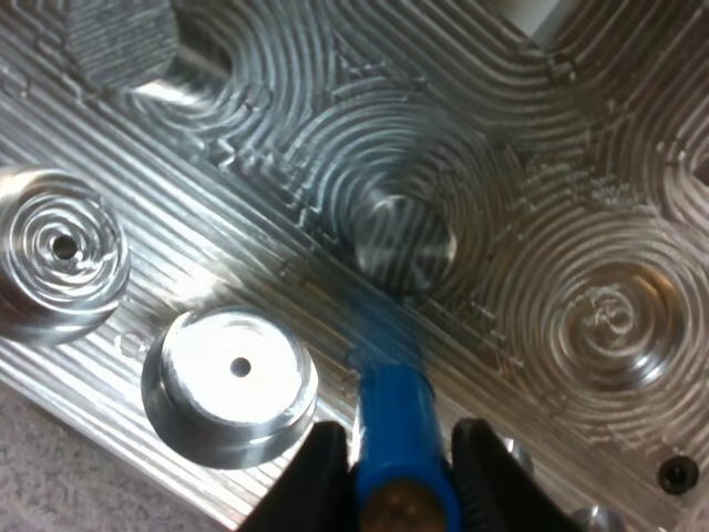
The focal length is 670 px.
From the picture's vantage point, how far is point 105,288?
6.30 inches

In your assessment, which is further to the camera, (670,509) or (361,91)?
(670,509)

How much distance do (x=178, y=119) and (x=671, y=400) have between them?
13.5 centimetres

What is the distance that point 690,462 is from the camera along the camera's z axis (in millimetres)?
170

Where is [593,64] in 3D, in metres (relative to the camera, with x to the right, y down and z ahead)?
(0.052, -0.047, 0.152)

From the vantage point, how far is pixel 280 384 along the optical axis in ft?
0.545

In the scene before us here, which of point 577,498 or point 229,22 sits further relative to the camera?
point 577,498

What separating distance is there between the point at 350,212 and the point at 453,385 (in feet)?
0.161

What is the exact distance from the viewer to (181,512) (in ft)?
0.749

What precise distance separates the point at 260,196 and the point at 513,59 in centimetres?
6.5

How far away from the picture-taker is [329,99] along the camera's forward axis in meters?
0.151

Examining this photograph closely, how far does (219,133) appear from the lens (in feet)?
0.499

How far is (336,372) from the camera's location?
0.538 feet

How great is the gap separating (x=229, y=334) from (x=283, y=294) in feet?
0.054

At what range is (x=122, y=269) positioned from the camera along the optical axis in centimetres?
15.9

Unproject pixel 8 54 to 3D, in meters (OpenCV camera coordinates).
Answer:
(-0.077, -0.048, 0.148)

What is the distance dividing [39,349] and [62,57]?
0.222 ft

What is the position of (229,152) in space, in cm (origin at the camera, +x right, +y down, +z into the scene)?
(-3.0, -2.8, 15.3)

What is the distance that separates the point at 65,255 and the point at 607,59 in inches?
5.19

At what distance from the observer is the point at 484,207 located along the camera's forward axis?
0.514ft
